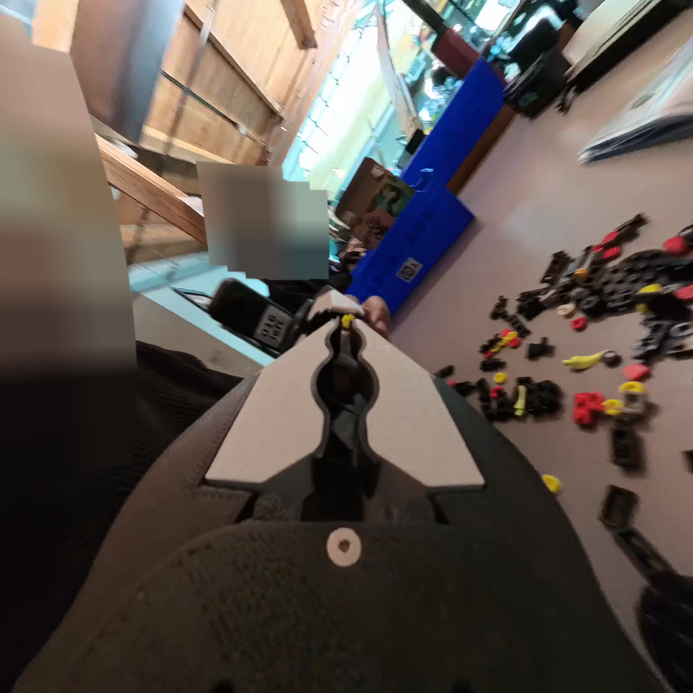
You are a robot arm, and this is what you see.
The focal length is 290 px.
<question>Camera-to-point at [12, 686] range?</question>
<answer>approximately 15.1 cm</answer>
<question>Roughly how far is the point at [437, 348] from the point at [184, 39] in the actual scene?</question>
<answer>approximately 445.0 cm</answer>
<question>Need depth of the point at [339, 373] from the camera.</question>
<answer>approximately 31.7 cm</answer>
<question>nearer the camera? the point at [0, 678] or the point at [184, 39]</question>
<answer>the point at [0, 678]</answer>
<question>In three-dimensional space, how far apart are the point at [396, 179] and the point at [339, 373]?</question>
<answer>approximately 44.0 cm</answer>
<question>Checking: how far is the point at [282, 529] from my camera right now?</question>
<answer>approximately 5.2 cm</answer>
<question>Is the point at [396, 179] less than 30 cm away from where the picture was taken? Return a boolean.</question>
<answer>false</answer>
<question>Is the point at [437, 348] out past 20 cm from the camera? Return a boolean.</question>
<answer>true</answer>
